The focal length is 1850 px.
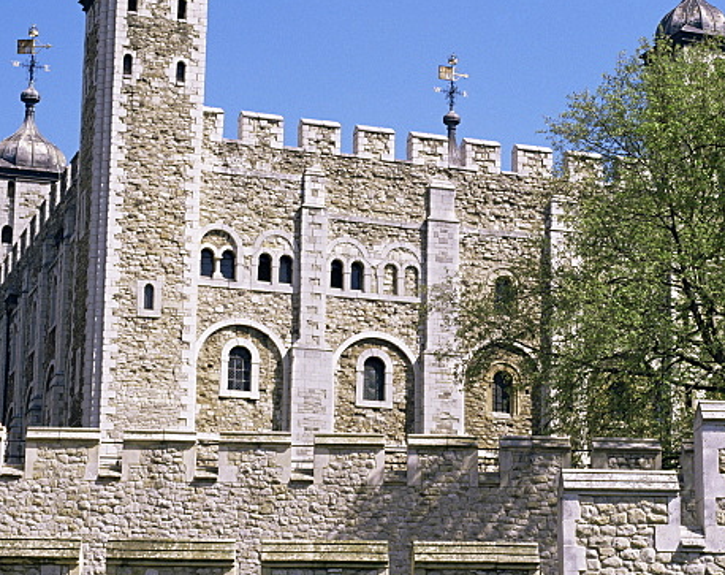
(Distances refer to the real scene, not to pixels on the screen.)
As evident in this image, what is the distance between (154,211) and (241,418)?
5.43 meters

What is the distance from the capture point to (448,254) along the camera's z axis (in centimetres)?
4759

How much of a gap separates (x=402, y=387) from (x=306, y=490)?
23477 mm

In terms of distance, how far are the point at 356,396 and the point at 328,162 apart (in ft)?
19.8

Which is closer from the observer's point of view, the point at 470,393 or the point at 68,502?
the point at 68,502

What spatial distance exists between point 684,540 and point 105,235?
30.2 metres

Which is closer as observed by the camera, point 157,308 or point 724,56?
point 724,56

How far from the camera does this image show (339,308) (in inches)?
1852

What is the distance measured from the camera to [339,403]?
153 ft

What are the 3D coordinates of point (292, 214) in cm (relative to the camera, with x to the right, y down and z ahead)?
(-176, -182, 4669)

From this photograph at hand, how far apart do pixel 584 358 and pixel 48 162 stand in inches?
1555

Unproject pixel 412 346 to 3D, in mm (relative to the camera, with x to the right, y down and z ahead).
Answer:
(1294, 1520, 47983)

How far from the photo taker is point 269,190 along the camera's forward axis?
46.4 meters

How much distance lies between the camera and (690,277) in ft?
89.4

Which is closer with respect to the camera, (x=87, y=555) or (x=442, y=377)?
(x=87, y=555)

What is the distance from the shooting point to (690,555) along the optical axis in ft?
51.4

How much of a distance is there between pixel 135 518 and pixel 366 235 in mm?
24269

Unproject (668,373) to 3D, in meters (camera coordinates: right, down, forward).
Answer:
(4.51, 1.26, 26.98)

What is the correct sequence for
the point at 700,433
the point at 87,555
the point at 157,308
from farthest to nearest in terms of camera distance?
the point at 157,308 > the point at 87,555 > the point at 700,433

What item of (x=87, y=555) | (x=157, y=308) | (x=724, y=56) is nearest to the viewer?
(x=87, y=555)

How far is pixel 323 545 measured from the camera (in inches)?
610

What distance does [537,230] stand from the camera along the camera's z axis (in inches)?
1899

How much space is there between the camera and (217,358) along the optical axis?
45611mm
